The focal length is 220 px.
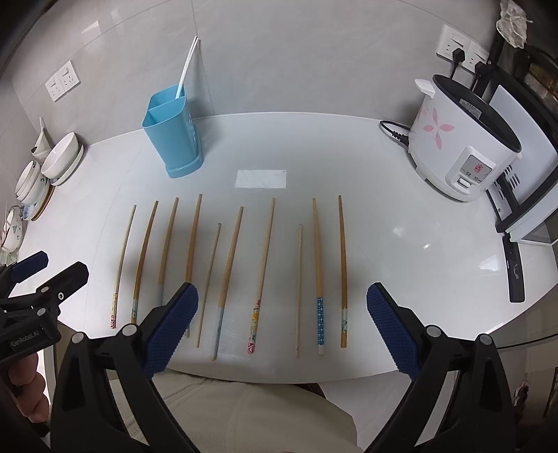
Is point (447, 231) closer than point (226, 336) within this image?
No

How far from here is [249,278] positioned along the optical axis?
0.938 ft

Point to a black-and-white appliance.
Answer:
(523, 195)

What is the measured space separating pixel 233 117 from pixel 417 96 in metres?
0.459

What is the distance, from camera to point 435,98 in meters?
0.252

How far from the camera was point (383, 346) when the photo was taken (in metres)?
0.238

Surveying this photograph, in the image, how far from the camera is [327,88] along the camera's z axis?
1.308ft

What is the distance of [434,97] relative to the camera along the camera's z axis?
0.257 metres

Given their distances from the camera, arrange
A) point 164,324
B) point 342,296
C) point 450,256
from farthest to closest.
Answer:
point 450,256 → point 342,296 → point 164,324

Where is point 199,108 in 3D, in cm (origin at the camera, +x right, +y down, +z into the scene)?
(-20.7, -29.1, 43.8)

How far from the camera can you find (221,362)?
23.0cm

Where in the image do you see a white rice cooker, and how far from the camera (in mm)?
(460, 143), 243 mm

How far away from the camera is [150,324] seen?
65mm

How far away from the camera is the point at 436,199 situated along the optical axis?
0.353m

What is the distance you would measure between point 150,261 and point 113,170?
30.6cm

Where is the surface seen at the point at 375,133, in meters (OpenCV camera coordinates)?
(0.213, -0.221, 0.437)

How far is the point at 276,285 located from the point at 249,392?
0.146m

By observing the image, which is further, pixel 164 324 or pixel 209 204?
pixel 209 204

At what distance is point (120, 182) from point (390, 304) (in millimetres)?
527
